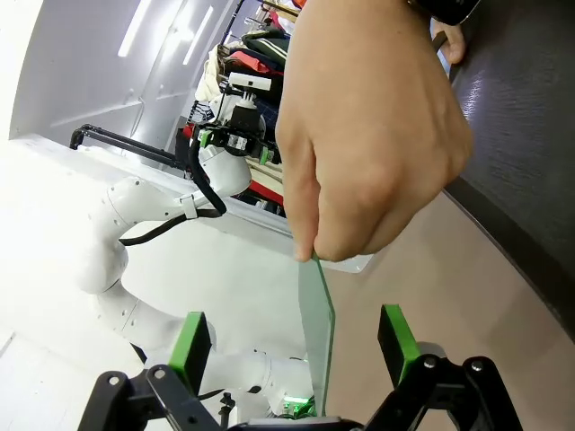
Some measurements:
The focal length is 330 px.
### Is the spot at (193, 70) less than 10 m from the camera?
Yes

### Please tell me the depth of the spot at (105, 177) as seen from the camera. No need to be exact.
~1.6 m

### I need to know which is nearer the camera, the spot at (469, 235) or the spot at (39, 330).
The spot at (469, 235)

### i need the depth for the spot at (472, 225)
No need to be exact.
~0.4 m

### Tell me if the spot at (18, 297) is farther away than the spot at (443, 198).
Yes

